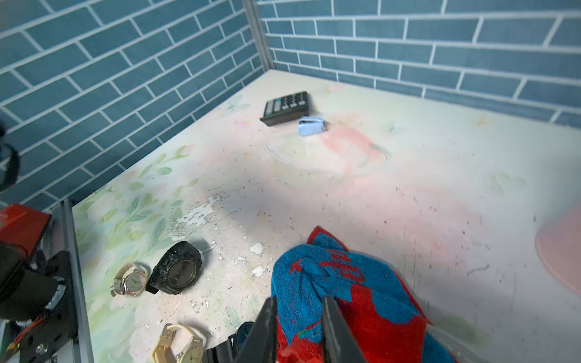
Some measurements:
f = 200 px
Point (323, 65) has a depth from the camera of 628 millimetres.
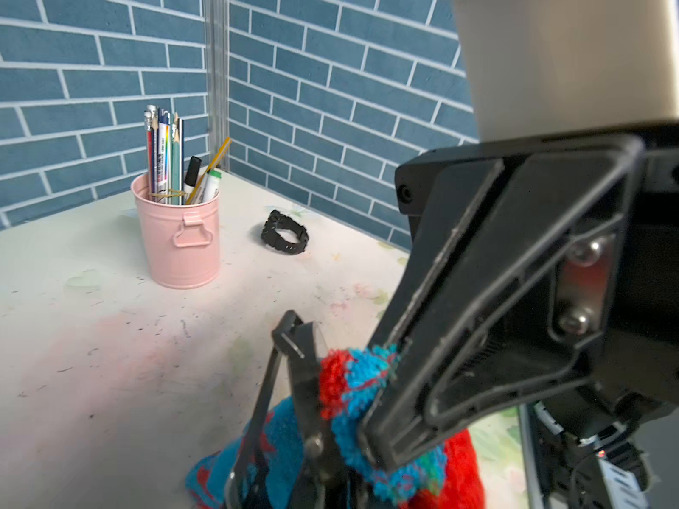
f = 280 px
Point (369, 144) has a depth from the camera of 604 millimetres.
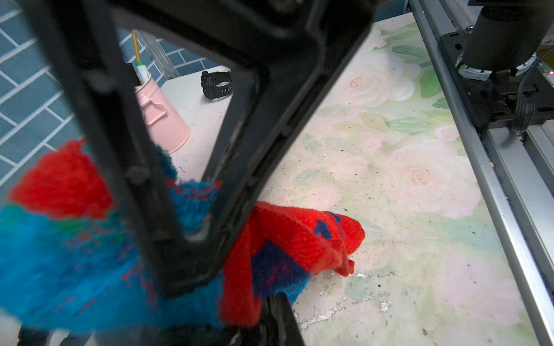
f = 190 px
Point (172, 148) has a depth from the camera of 380 millimetres.
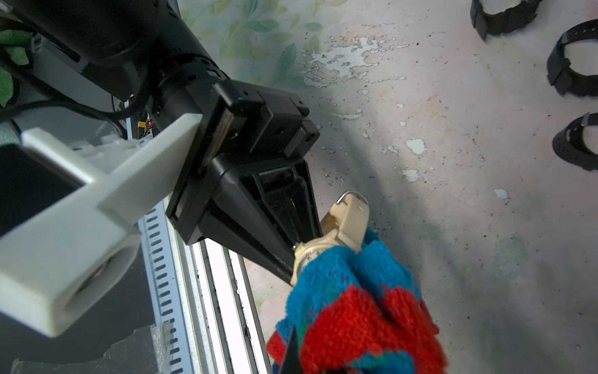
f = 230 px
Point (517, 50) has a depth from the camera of 274 millimetres.
